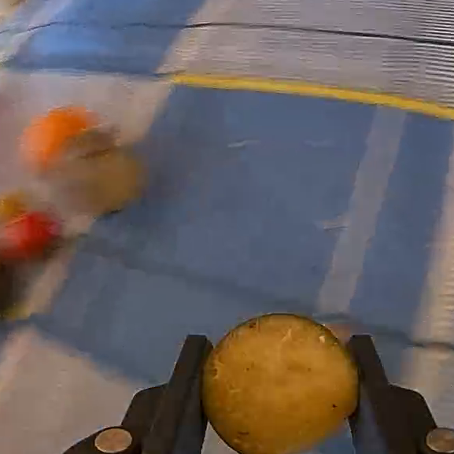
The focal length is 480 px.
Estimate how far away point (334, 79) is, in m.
0.236
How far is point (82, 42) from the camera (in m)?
0.308
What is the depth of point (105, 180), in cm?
21.3
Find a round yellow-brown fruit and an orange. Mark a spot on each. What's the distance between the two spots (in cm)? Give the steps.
Round yellow-brown fruit: pixel (280, 378), depth ≈ 9.6 cm
Orange: pixel (57, 126), depth ≈ 21.9 cm
Offset in the image plane ≈ 13.5 cm
Depth offset = 21.9 - 9.6 = 12.3 cm
Total distance = √(offset in the image plane² + depth offset²) = √(13.5² + 12.3²) = 18.3 cm
